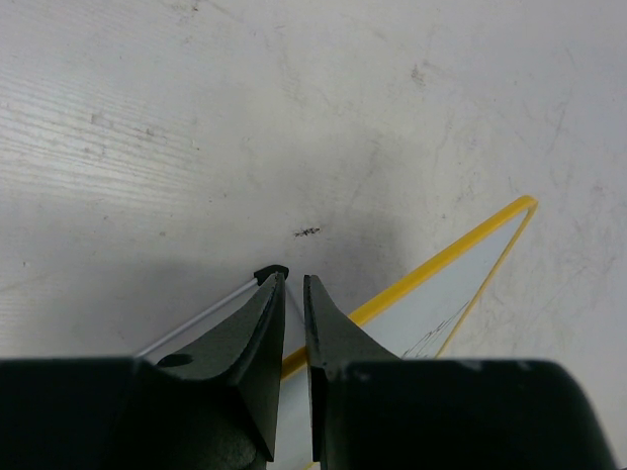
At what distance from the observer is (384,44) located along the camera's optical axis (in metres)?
0.328

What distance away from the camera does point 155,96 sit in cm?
24.3

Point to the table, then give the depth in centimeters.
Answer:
[190, 92], 25.3 centimeters

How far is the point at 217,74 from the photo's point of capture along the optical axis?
0.261 m

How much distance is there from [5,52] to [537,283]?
0.530 meters

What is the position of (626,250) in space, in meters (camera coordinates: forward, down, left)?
(0.588, 0.023, -0.464)

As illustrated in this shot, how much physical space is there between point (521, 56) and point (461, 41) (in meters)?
0.094

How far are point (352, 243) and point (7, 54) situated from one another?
9.84 inches

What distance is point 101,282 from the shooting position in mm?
236

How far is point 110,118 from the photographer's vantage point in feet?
0.758

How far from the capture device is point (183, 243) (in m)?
0.259

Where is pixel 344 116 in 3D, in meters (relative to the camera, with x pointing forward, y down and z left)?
(0.314, -0.093, -0.024)

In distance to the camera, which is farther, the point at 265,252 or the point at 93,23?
the point at 265,252

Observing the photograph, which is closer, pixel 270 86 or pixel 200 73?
pixel 200 73

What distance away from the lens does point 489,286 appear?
43.1 cm

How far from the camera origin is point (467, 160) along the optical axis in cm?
39.2

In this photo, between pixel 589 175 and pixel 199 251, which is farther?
pixel 589 175

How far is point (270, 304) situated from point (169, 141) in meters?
0.178
